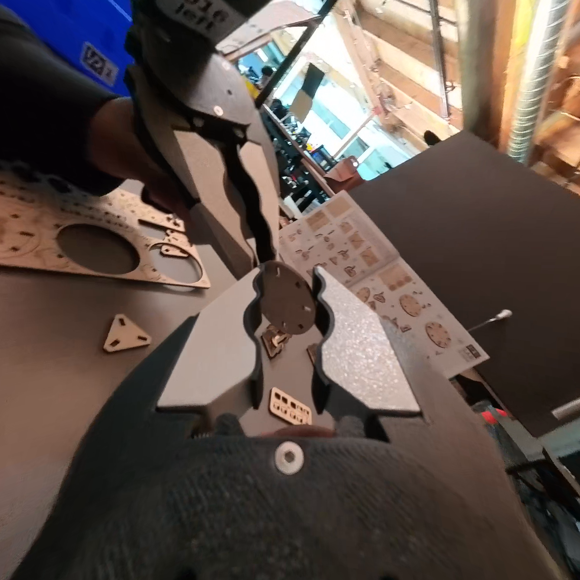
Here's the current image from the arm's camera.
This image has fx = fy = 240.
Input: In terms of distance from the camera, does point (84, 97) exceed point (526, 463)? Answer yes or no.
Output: no
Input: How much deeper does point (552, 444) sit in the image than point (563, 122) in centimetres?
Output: Compared with point (563, 122), point (552, 444) is farther from the lens by 113 centimetres.
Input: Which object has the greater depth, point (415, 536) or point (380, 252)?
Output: Looking at point (415, 536) and point (380, 252), the one further back is point (380, 252).
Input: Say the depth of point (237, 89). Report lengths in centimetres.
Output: In this image, the depth of point (237, 89) is roughly 17 centimetres.
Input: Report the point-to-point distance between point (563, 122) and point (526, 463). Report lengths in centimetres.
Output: Between point (563, 122) and point (526, 463), the distance is 439 centimetres.
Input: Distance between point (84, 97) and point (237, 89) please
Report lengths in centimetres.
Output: Straight-line distance, point (84, 97) to point (237, 89): 12 centimetres.
